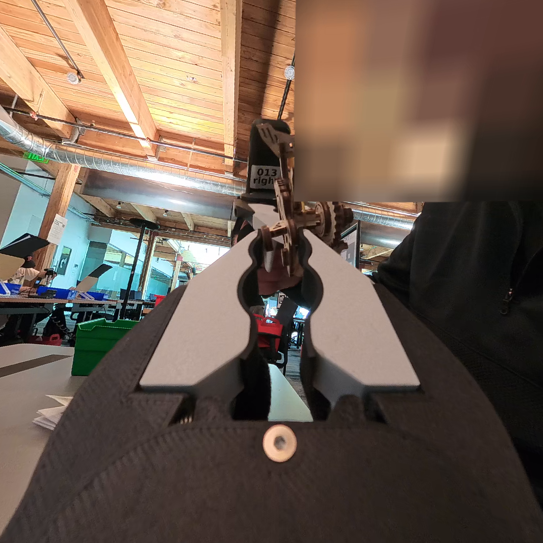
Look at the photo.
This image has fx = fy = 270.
nearer the camera? the spot at pixel <5, 492> or the spot at pixel <348, 316>
Use a full sentence.
=> Out of the spot at pixel <5, 492> and the spot at pixel <348, 316>, closest to the camera is the spot at pixel <348, 316>.
Work out how far the spot at pixel <207, 124> is from the camera's viewpoint. [metres] Use a full sentence.
=> The spot at pixel <207, 124> is at a depth of 3.87 metres.
Farther one, the spot at pixel <86, 176> or the spot at pixel <115, 80>? Use a full sentence.
=> Between the spot at pixel <86, 176> and the spot at pixel <115, 80>, the object deeper in the scene is the spot at pixel <86, 176>.
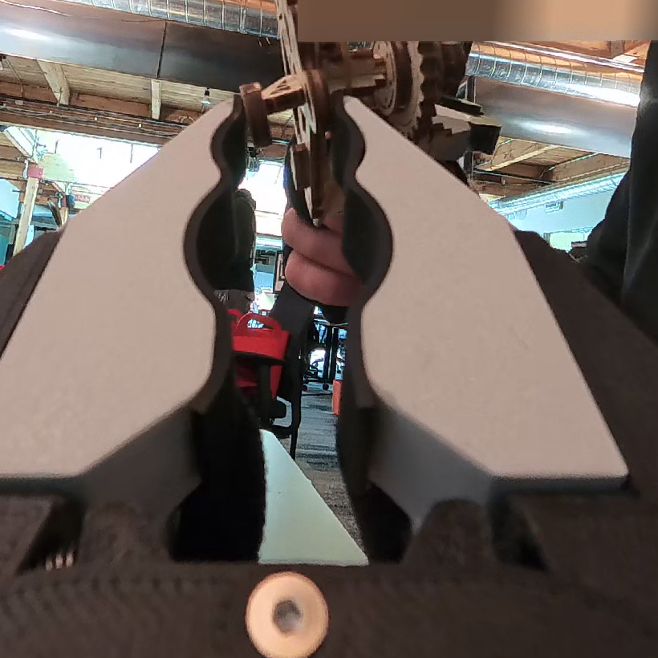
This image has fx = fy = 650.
nearer the camera? the spot at pixel <178, 268> or the spot at pixel <241, 355>
Use a full sentence.
=> Out of the spot at pixel <178, 268> and the spot at pixel <241, 355>, closest to the camera is the spot at pixel <178, 268>.
Work out how far the spot at pixel <282, 5> is from the camera's viewpoint. [metres] Use a full sentence.
=> The spot at pixel <282, 5> is at a depth of 0.15 metres.
Farther one, the spot at pixel <97, 497> or the spot at pixel <567, 274>? Use a full sentence.
=> Between the spot at pixel <97, 497> and the spot at pixel <567, 274>, the object deeper in the scene is the spot at pixel <567, 274>.
